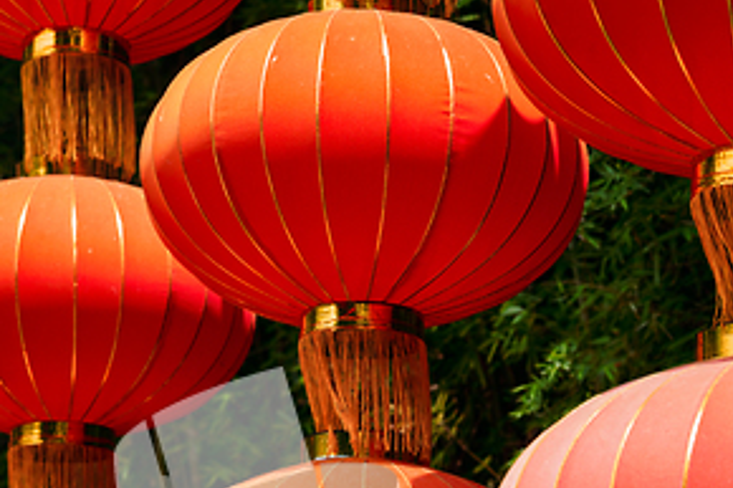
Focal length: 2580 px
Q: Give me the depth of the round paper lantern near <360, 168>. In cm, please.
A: ~238.2 cm
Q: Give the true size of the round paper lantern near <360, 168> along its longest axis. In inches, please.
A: ~16.3 in
